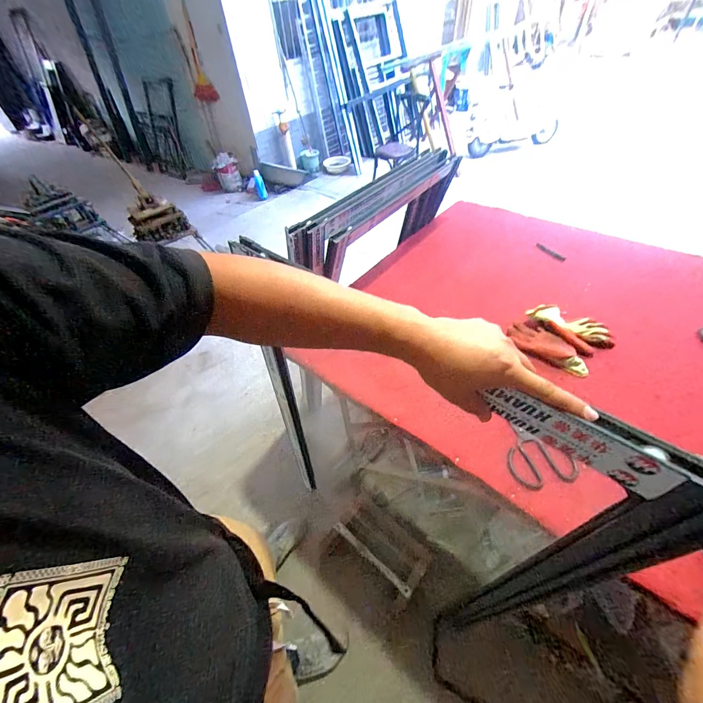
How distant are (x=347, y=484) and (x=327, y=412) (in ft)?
1.386

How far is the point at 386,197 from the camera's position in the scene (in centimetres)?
106.5

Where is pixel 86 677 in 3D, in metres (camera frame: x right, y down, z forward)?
(-0.167, 0.204, 0.196)

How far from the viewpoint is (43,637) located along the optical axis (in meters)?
0.186

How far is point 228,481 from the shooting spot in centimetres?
163.3

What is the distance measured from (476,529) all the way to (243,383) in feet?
4.976

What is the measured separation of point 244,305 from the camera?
0.323 metres

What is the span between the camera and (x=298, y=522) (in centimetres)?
145.1

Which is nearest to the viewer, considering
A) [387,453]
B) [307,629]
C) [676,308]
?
[676,308]

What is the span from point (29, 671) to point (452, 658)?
1403mm

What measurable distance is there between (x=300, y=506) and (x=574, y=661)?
112.3cm

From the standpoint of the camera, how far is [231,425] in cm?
185.0

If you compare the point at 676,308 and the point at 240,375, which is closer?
the point at 676,308

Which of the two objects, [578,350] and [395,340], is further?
[578,350]

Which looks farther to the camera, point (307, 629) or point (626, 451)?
point (307, 629)

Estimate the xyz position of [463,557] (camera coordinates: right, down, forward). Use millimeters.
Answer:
(400, 750, 1156)

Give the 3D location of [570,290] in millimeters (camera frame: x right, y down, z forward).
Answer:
(782, -221, 1157)

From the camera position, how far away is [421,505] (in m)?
1.269

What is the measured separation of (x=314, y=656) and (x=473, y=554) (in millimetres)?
670

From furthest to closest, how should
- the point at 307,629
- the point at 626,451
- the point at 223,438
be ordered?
the point at 223,438, the point at 307,629, the point at 626,451

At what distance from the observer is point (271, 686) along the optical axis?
0.495m

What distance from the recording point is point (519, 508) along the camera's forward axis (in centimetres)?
66.0

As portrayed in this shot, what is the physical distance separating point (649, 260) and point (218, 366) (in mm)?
2254
